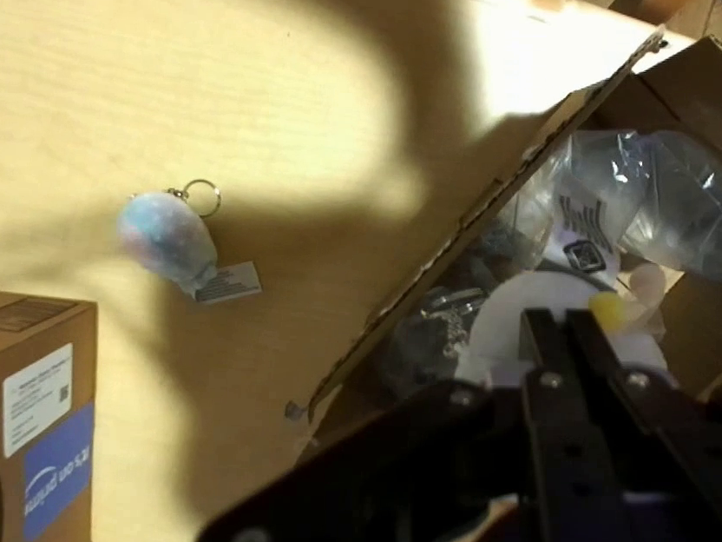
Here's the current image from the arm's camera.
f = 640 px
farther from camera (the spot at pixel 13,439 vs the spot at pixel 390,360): spot at pixel 13,439
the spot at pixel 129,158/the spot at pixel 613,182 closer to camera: spot at pixel 613,182
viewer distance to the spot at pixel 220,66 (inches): 19
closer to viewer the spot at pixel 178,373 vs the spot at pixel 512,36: spot at pixel 512,36
